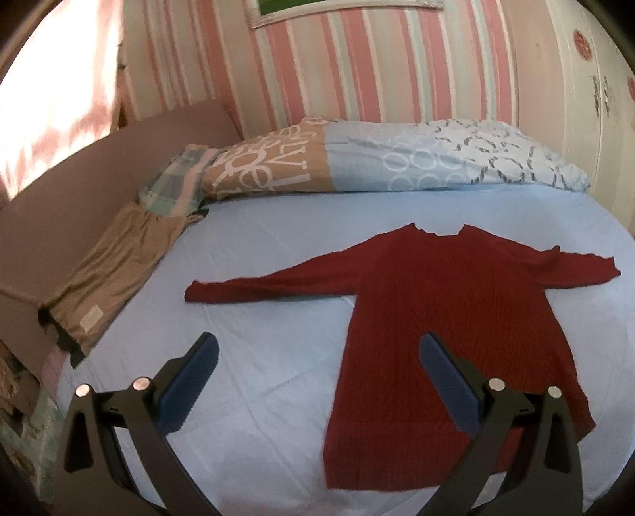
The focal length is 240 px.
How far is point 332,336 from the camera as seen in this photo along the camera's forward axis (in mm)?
396

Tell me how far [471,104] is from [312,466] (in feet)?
6.587

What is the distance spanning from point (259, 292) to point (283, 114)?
5.167ft

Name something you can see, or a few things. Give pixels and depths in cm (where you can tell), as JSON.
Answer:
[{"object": "light blue bed", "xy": [277, 246], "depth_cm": 64.5}, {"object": "brown headboard", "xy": [59, 190]}, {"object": "tan garment", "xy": [106, 273], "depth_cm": 58.7}, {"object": "dark red knit sweater", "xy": [436, 301], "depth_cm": 39.6}, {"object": "patterned duvet", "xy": [357, 167], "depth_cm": 79.0}]

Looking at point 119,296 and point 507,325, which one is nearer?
point 507,325

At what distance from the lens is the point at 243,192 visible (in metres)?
1.048

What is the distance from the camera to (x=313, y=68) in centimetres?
131.0

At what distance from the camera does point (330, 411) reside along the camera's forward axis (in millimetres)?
291

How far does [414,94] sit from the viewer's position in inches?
50.97

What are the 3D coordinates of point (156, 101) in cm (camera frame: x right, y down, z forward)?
(-97.7, -97.3, 101.3)

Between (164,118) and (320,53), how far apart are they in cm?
109.6

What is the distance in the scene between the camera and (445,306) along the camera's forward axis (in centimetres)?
38.4

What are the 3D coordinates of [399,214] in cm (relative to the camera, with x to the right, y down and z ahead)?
(23.3, -13.3, 66.7)

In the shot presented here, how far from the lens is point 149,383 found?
6.4 cm

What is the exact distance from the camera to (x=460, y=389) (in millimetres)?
69

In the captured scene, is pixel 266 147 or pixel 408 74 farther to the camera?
pixel 408 74

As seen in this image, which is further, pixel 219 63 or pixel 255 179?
pixel 219 63

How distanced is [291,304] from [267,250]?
21.6cm
